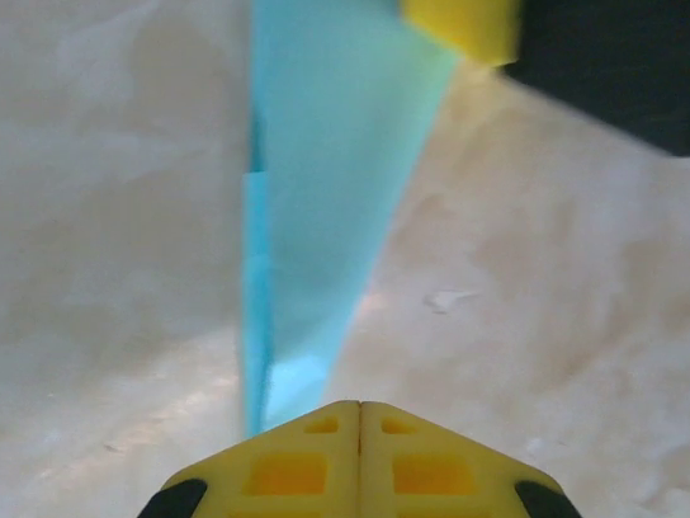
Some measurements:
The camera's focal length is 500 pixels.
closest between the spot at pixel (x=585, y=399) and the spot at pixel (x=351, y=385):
spot at pixel (x=351, y=385)
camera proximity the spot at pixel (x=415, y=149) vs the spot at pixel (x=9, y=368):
spot at pixel (x=9, y=368)
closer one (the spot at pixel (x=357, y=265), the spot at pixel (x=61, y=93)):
spot at pixel (x=61, y=93)
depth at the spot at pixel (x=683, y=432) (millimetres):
216
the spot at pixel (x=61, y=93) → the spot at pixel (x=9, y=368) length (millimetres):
55
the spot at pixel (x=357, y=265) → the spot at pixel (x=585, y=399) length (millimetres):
112
